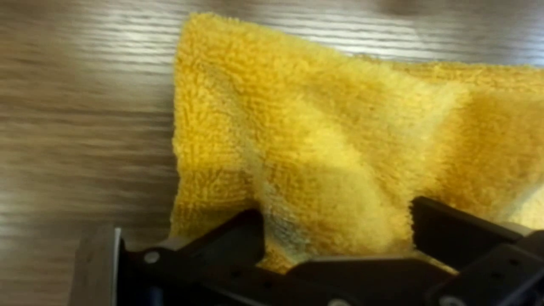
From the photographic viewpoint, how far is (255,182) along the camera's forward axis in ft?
0.43

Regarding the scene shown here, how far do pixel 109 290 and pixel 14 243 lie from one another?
0.315 ft

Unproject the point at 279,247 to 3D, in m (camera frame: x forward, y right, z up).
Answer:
(0.137, 0.003, -0.041)

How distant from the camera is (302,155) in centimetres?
12.4

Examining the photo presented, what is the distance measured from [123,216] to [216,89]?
0.07m

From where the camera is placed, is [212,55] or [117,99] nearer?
[212,55]

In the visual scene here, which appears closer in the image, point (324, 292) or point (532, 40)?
point (324, 292)

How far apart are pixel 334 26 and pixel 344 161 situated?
6.4 cm

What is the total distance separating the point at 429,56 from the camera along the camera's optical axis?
149mm

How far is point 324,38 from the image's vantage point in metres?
0.14

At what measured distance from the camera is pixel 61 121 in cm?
13.6

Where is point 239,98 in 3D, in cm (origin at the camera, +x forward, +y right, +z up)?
(12.1, -1.3, 2.1)

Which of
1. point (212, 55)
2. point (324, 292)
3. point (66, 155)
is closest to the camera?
point (324, 292)

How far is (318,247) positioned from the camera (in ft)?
0.43

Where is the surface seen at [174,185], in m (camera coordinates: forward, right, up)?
(0.146, -0.046, -0.015)

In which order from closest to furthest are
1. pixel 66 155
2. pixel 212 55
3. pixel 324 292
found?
pixel 324 292, pixel 212 55, pixel 66 155

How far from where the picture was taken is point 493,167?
0.427 feet

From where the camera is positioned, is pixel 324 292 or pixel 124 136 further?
pixel 124 136

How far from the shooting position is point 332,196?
128 mm

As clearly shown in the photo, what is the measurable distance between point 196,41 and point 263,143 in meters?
0.05

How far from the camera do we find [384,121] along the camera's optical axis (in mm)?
128

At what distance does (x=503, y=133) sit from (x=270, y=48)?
0.10m

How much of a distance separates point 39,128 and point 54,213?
1.51 inches
